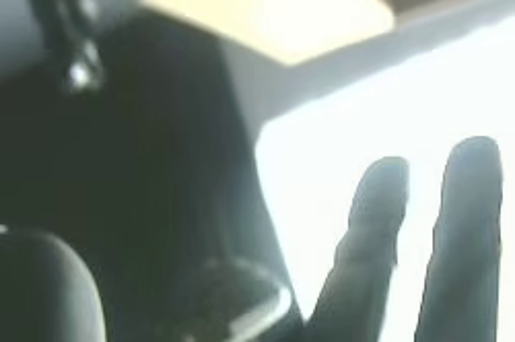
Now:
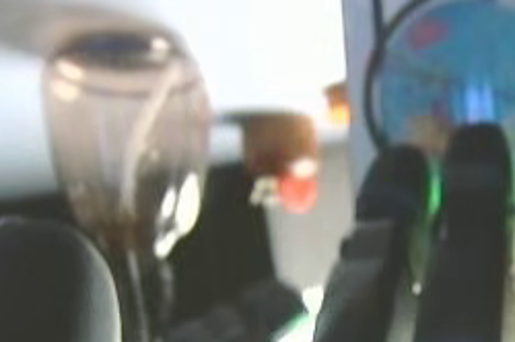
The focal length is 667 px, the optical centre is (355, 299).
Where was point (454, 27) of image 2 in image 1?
out of view
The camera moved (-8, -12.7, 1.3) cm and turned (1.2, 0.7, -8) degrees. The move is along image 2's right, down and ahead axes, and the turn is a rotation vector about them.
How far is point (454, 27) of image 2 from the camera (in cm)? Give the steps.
Same point in image 1: out of view, so can't triangulate
Estimated depth ~ 21.0 cm
